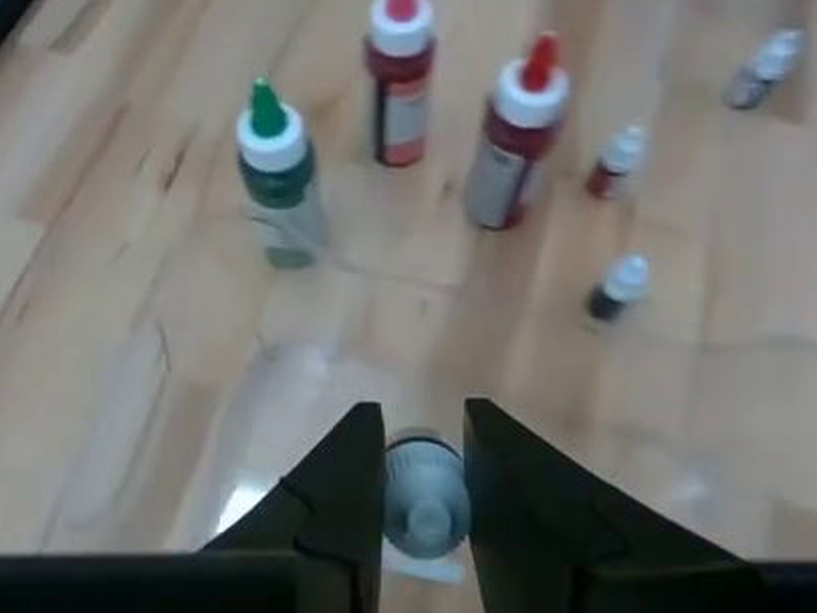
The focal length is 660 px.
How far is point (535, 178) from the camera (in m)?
0.32
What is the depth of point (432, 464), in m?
0.11
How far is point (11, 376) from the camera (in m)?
0.33
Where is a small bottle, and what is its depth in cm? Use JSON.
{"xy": [398, 43], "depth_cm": 29.5}
